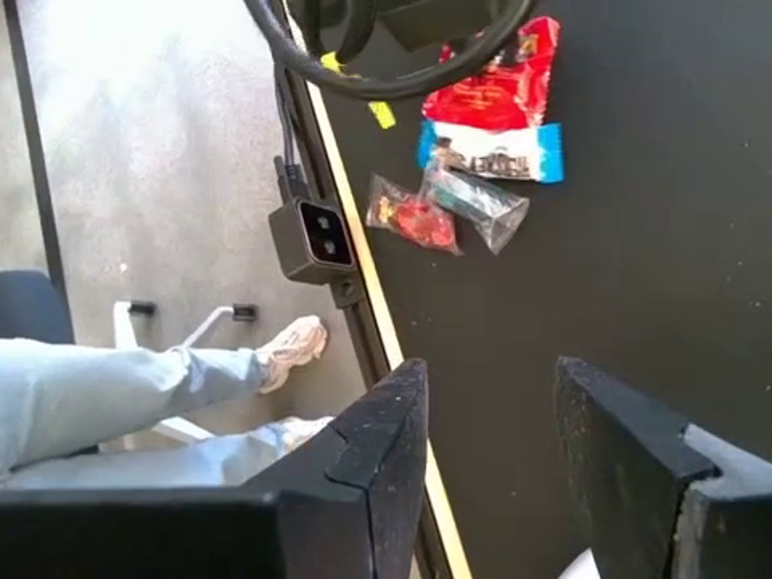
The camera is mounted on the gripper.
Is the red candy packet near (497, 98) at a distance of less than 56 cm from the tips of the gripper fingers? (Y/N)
Y.

